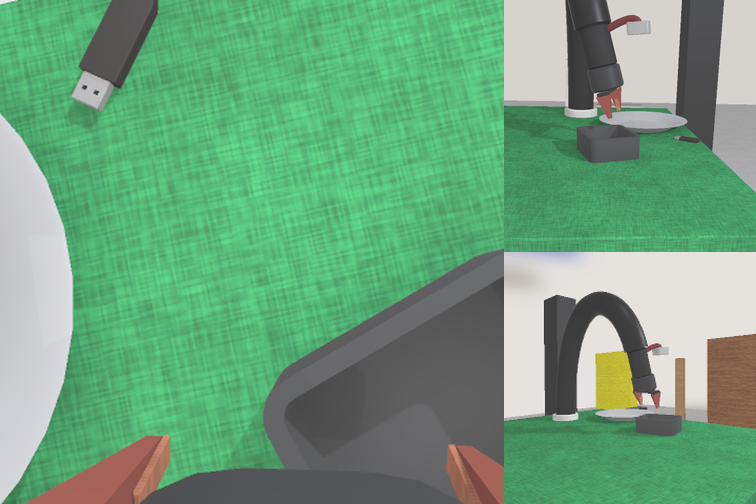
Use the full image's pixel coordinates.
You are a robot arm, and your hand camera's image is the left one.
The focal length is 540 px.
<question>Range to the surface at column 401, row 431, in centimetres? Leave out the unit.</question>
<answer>20.1</answer>
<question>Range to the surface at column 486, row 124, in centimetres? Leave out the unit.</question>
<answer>20.8</answer>
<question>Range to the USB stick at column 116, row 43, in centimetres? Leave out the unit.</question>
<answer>22.3</answer>
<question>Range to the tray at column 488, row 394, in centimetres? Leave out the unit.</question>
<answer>19.7</answer>
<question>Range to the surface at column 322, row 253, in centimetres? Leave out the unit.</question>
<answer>21.3</answer>
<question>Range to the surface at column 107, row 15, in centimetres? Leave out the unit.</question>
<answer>22.4</answer>
